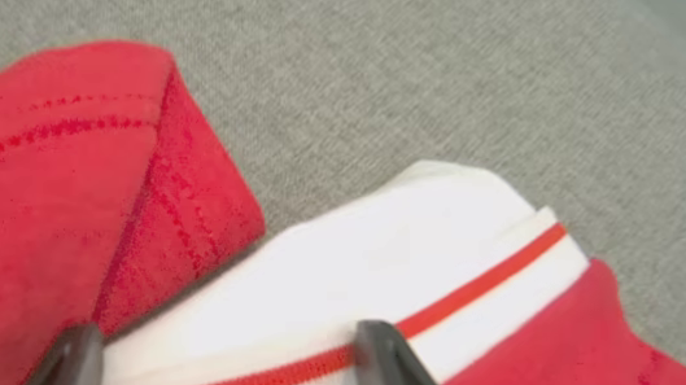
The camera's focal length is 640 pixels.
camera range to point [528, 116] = 19.2 centimeters
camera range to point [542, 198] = 17.5 centimeters
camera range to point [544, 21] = 22.3 centimeters
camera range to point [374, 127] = 16.8 centimeters
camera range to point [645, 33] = 24.8 centimeters
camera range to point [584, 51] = 22.2 centimeters
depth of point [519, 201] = 15.5 centimeters
